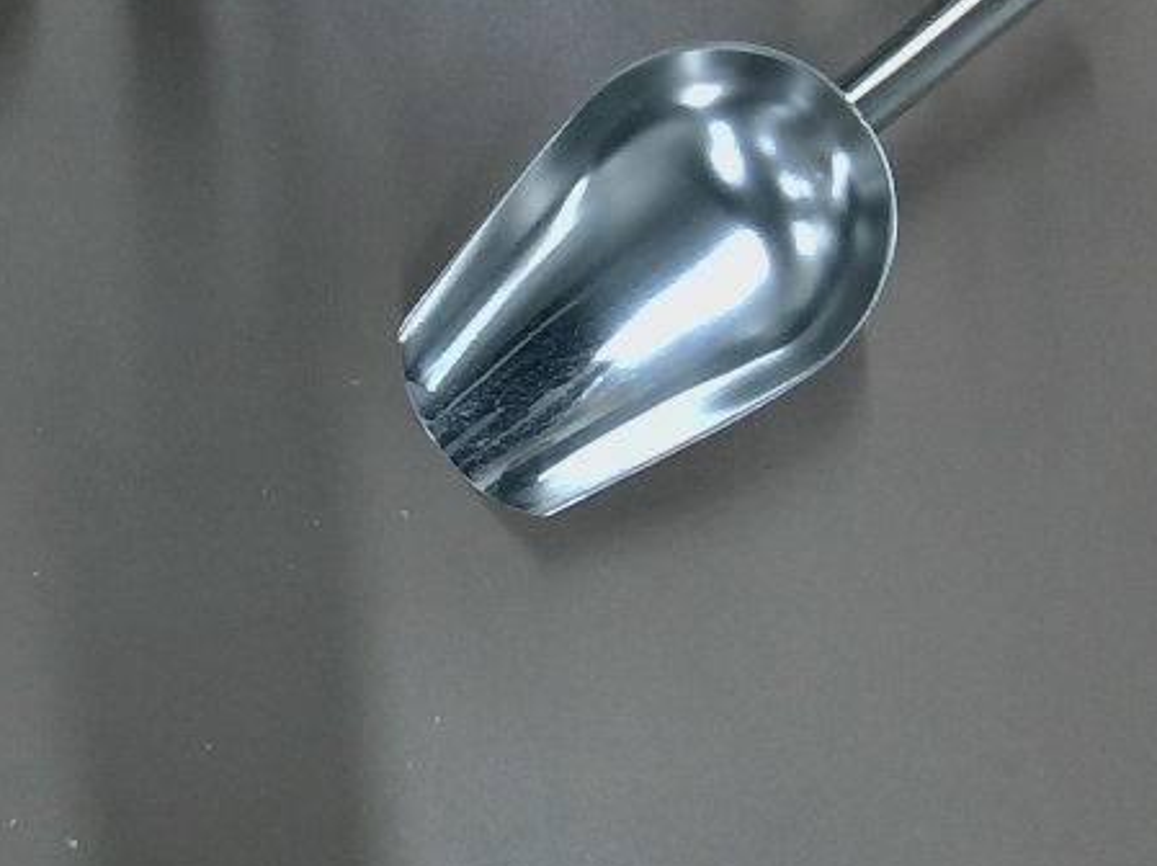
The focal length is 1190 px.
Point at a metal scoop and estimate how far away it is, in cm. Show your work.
Location: (655, 318)
Edges: (682, 49), (893, 260)
Apparent size = √((893 - 682)² + (260 - 49)²) = 298 px
True size ≈ 8.1 cm
Depth = focal length × true size / apparent size = 1190 × 8.1 / 298 = 32.3 cm
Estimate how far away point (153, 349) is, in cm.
36.8
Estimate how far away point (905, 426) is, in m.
0.36
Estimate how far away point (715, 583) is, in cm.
36.2
